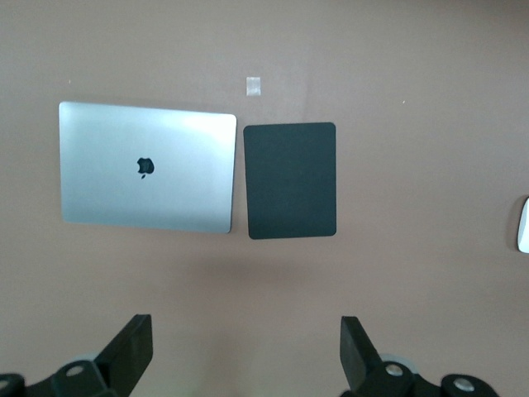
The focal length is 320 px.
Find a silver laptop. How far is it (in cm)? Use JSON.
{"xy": [142, 167], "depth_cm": 56.1}
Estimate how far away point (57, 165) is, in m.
0.57
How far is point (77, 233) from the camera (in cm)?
59.0
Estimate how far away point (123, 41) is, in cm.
53.8
